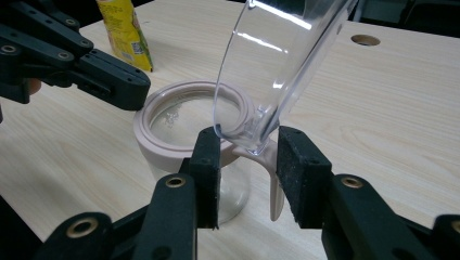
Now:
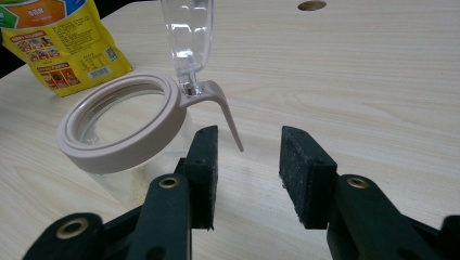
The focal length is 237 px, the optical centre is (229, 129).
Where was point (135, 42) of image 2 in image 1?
[183, 37]
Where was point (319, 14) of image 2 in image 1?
[374, 51]
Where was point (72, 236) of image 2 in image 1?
on the gripper
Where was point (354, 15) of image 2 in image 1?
[409, 60]
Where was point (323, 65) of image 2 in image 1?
[380, 106]
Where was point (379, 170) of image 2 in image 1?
hidden
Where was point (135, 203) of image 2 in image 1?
hidden
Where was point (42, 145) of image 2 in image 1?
[89, 125]
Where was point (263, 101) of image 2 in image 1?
[319, 130]
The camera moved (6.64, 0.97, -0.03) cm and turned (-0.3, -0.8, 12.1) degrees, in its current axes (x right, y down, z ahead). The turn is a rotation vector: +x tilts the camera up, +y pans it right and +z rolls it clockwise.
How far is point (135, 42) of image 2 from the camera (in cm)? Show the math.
Match in image 1: (183, 37)
Lens distortion: small
Without the rotation = (183, 37) rotated by (0.3, 0.8, -12.1) degrees = (168, 47)
Parallax in x = 168 − 135 = 33 px
Pixels from centre = 168 − 229 = -61 px
Depth = (focal length × move right − pixels from centre × move ahead) ÷ parallax = (237 × 6.64 − (-61) × (-0.03)) ÷ 33 = (1573.68 − 1.83) ÷ 33 = 1571.85 ÷ 33 = 47.6 cm
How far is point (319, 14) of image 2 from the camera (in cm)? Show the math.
Match in image 1: (374, 51)
Lens distortion: small
Without the rotation = (374, 51) rotated by (0.3, 0.8, -12.1) degrees = (359, 20)
Parallax in x = 359 − 319 = 40 px
Pixels from centre = 359 − 229 = 130 px
Depth = (focal length × move right − pixels from centre × move ahead) ÷ parallax = (237 × 6.64 − 130 × (-0.03)) ÷ 40 = (1573.68 − (-3.9)) ÷ 40 = 1577.58 ÷ 40 = 39.4 cm
